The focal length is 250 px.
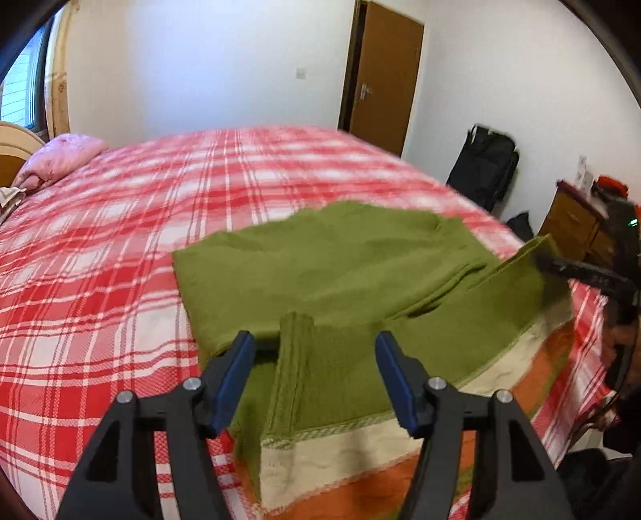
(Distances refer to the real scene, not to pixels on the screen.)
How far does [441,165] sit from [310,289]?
8.447ft

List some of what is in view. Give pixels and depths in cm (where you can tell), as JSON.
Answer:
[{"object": "brown door", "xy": [381, 80], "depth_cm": 180.4}, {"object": "green hem", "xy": [295, 360], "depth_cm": 15.7}, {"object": "black bag", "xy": [483, 168], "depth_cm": 150.2}, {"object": "wooden dresser", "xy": [577, 224]}, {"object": "green knit sweater", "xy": [321, 256], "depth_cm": 27.1}]

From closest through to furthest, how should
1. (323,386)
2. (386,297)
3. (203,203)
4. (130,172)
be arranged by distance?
(323,386) < (386,297) < (203,203) < (130,172)

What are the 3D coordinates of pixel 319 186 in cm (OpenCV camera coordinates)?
(1.2, -17.0, 46.5)

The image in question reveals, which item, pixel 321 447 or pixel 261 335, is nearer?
pixel 321 447

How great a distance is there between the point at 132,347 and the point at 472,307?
0.331 metres

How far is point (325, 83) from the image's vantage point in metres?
1.794

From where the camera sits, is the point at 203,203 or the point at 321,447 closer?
the point at 321,447

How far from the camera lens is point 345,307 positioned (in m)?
0.210

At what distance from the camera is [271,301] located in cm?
20.4

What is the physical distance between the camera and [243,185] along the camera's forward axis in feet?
1.401

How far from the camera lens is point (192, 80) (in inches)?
52.44

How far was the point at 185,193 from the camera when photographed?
400 millimetres

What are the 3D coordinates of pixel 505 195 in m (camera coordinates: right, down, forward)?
(1.587, -0.640, 1.498)

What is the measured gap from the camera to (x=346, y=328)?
0.191 m

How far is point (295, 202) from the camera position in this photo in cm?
39.7

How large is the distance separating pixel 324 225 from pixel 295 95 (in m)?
2.119

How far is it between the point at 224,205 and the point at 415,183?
0.483m
